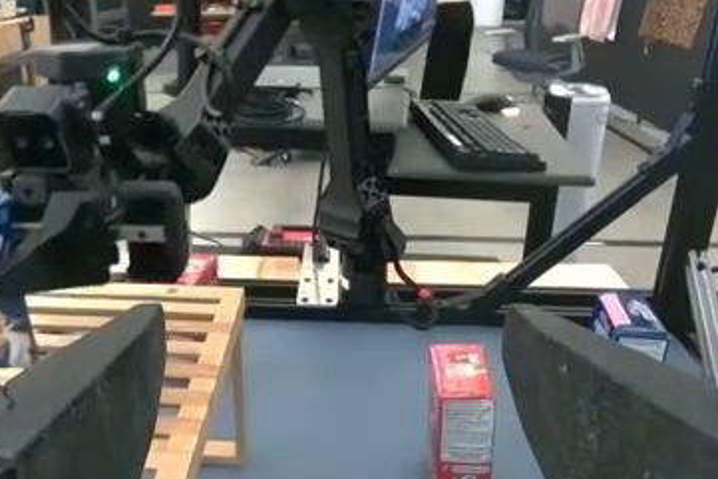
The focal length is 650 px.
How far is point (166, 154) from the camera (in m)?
0.488
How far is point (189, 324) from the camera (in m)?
0.468
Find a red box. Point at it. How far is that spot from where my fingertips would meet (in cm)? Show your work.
Where the fingertips would meet: at (337, 331), depth ~ 11.0 cm
Red box: at (460, 440), depth ~ 47.2 cm
Forward = object depth - fingertip depth = 47.2 - 11.0 = 36.2 cm
Right of the fingertips ~ 12.4 cm
Down from the fingertips ~ 14.4 cm
Straight-line distance = sqrt(forward**2 + right**2 + down**2) = sqrt(36.2**2 + 12.4**2 + 14.4**2) = 40.9 cm
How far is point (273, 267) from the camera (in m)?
0.895
